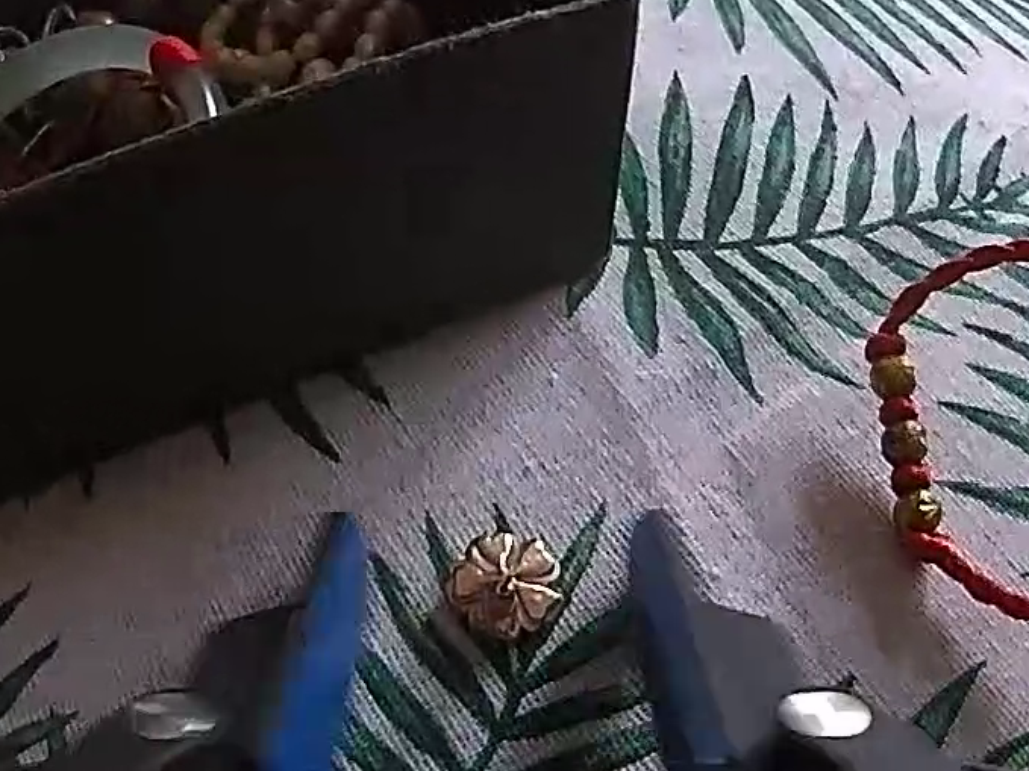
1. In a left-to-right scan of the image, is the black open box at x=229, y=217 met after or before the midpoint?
before
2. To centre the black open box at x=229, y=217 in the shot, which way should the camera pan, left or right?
left
